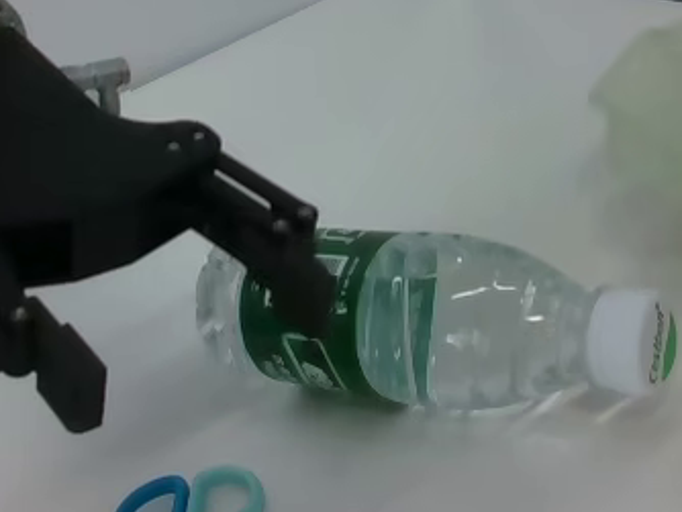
**Question:** Can you tell if the spot at pixel (x=109, y=445) is more than 8 inches away from the camera? Return a boolean.
**Answer:** True

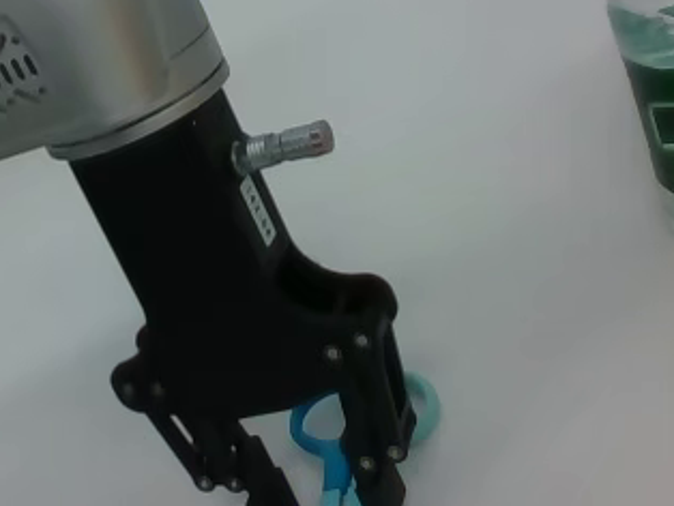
**Question:** Can you tell if the spot at pixel (x=241, y=101) is more than 16 inches away from the camera? Return a boolean.
**Answer:** True

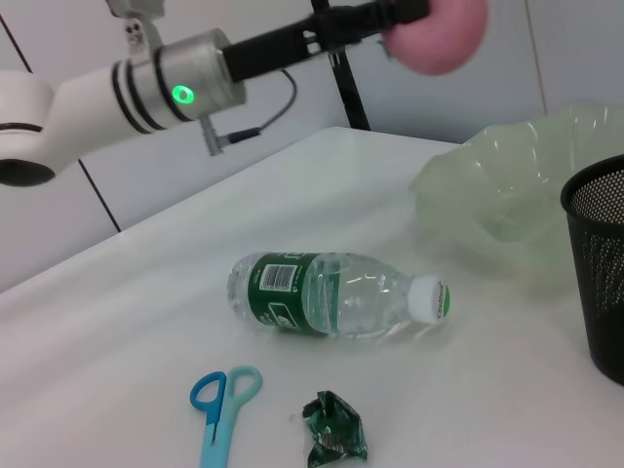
**Question:** Can you tell if the plate at pixel (x=458, y=181) is more than 10 inches away from the camera? Return a boolean.
**Answer:** True

